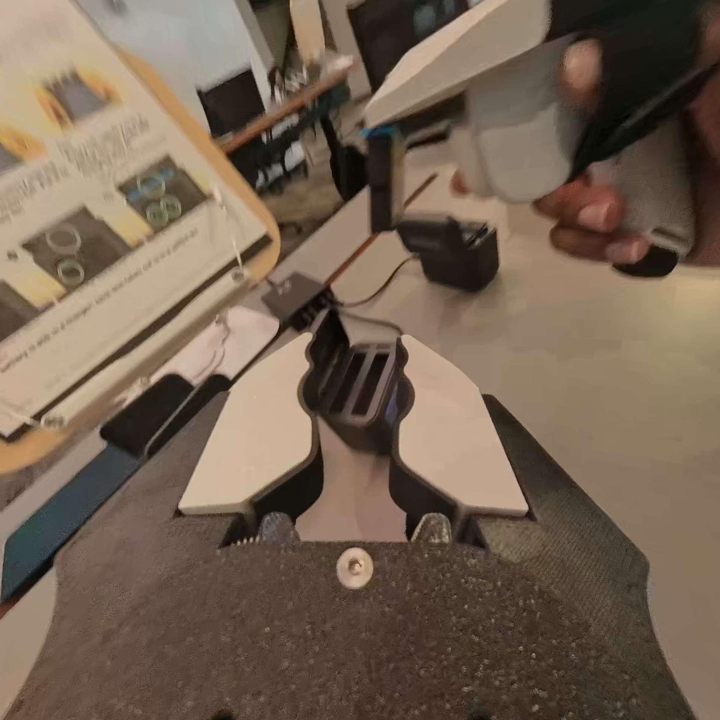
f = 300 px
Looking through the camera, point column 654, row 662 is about 4.3 cm away.
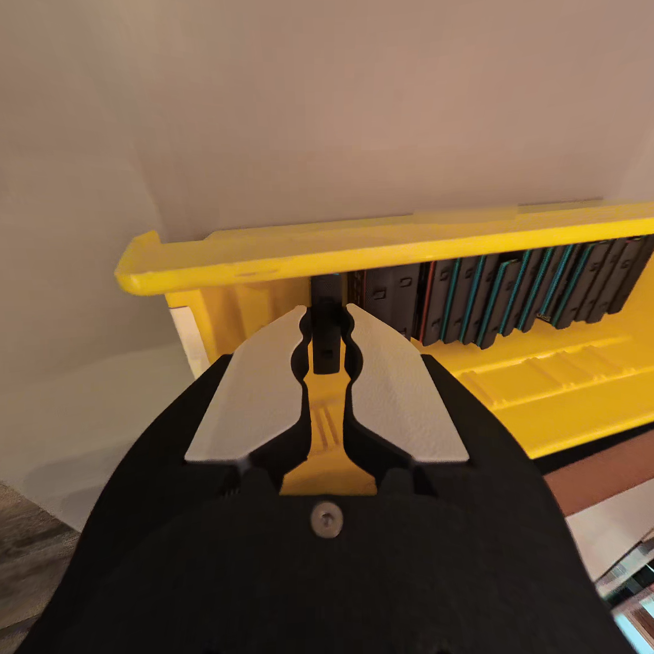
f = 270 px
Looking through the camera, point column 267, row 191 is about 13.8 cm away.
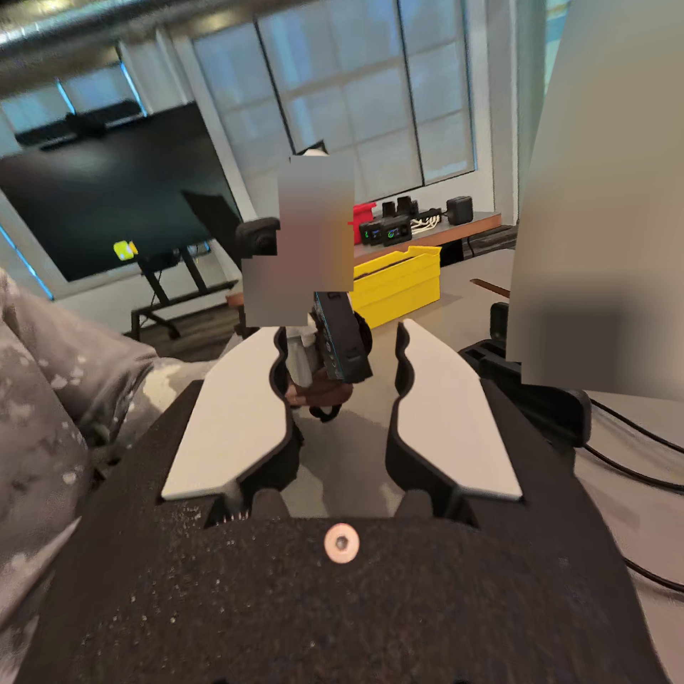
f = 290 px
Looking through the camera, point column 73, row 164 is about 222.5 cm away.
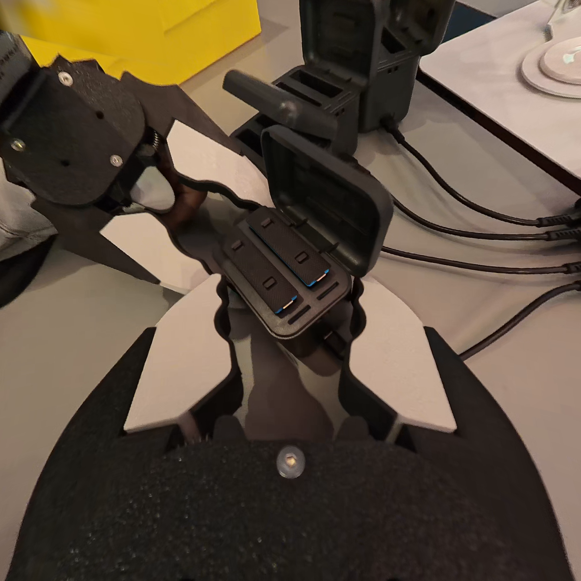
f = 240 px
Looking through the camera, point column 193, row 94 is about 32.6 cm away.
